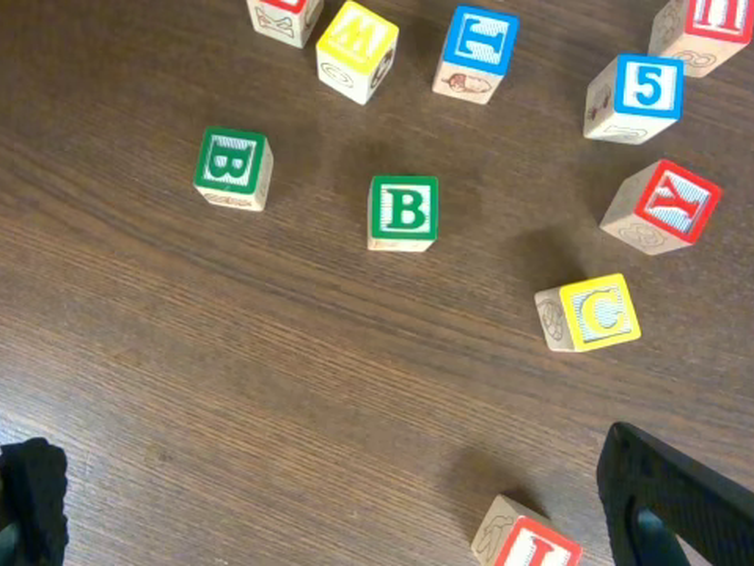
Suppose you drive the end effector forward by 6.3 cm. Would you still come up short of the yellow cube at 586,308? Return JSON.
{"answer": true}

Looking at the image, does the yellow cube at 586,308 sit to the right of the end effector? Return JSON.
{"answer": true}

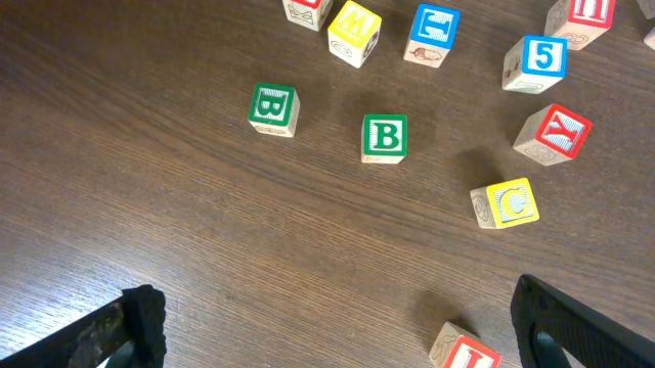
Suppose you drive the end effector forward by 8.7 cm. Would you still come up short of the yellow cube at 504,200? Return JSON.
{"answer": true}

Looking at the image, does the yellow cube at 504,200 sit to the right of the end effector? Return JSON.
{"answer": true}

